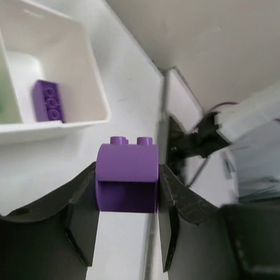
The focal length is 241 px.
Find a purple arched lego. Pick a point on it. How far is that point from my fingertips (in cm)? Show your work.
Where the fingertips would meet: at (129, 168), depth ≈ 14.9 cm
Purple arched lego: at (127, 176), depth ≈ 12.2 cm
Forward = object depth − fingertip depth = 12.2 − 14.9 = -2.7 cm
Right of the fingertips ≈ 0.0 cm
Down from the fingertips ≈ 0.1 cm
Total distance = √(forward² + right² + down²) = √((-2.7)² + 0.0² + 0.1²) = 2.7 cm
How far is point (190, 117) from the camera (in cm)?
81.7
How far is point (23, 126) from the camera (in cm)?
21.2
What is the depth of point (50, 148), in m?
0.334
